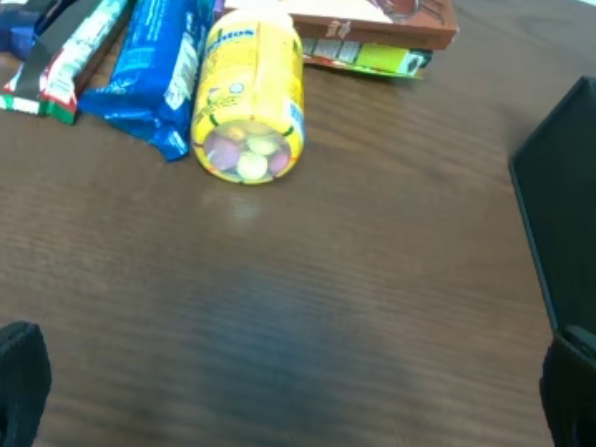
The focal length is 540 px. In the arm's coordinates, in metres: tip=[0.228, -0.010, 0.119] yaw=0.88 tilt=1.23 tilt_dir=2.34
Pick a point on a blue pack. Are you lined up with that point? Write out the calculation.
Blue pack: pixel (145, 102)
Going straight down, the gripper lands: below the image
Gap right in the image: about -0.045 m
Gap up in the image: about 0.159 m
Image right, in the arm's axes = (cos(yaw), sin(yaw)) = (cos(0.88), sin(0.88)) = (0.637, 0.771)
Image up, in the arm's axes = (-sin(yaw), cos(yaw)) = (-0.771, 0.637)
Move = gap right * image right + gap up * image up = -0.045 * (0.637, 0.771) + 0.159 * (-0.771, 0.637) = (-0.151, 0.067) m
Target = tip + move = (0.228, -0.010) + (-0.151, 0.067) = (0.077, 0.057) m
Distance to move = sqrt((-0.151)^2 + 0.067^2) = 0.165 m
Lined up (within 0.02 m)? 0.165 >= 0.02, so no
